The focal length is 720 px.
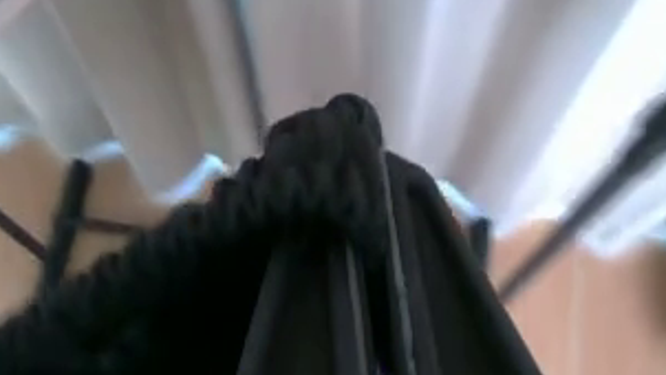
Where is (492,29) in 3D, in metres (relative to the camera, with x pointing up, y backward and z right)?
(0.185, -0.852, 0.188)

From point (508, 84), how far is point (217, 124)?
0.466 meters

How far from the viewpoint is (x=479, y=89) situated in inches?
38.97

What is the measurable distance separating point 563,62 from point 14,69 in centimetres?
76.7

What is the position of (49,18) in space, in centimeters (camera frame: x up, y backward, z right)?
(22.1, -93.1, -37.1)

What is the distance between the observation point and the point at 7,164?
4.562 feet

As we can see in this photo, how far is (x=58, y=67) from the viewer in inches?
41.59

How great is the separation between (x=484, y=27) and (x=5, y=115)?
0.936 meters

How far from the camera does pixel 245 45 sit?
32.30 inches

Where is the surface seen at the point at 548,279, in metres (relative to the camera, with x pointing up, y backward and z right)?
(-0.163, -1.291, 0.385)

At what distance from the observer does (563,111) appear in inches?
33.57

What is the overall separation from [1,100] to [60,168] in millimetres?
172

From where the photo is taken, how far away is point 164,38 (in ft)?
3.195

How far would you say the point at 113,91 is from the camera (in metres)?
0.995

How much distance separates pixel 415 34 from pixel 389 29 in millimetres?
61

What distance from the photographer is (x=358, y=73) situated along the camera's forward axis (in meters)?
0.977

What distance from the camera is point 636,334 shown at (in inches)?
49.23
